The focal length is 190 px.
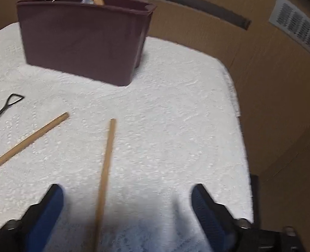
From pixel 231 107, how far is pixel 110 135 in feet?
0.625

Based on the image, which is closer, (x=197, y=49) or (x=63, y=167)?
(x=63, y=167)

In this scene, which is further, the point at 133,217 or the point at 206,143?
the point at 206,143

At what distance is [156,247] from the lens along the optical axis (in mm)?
120

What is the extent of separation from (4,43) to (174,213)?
42.2cm

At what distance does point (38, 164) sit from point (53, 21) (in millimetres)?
166

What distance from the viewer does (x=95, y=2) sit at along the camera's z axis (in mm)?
202

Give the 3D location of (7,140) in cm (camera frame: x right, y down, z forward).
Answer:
(-14.4, 1.3, 14.0)

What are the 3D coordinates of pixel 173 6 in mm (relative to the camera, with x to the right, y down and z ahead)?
(48, -253, 334)

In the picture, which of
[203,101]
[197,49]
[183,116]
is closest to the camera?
[183,116]

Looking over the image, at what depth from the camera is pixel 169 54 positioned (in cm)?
33.8

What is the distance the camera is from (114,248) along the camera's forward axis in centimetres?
11.2

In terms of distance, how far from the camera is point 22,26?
0.177 m

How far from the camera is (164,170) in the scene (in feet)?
0.556

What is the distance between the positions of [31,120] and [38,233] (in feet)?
0.462

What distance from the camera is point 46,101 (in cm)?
18.6

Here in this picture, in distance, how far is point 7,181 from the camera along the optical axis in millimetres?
116

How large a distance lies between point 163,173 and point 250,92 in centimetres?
40.8

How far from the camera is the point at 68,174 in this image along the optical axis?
0.141 m

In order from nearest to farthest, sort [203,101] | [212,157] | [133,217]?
1. [133,217]
2. [212,157]
3. [203,101]

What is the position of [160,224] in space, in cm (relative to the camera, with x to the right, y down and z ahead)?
(0.7, 7.8, 13.4)

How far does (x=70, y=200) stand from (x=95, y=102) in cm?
11.6
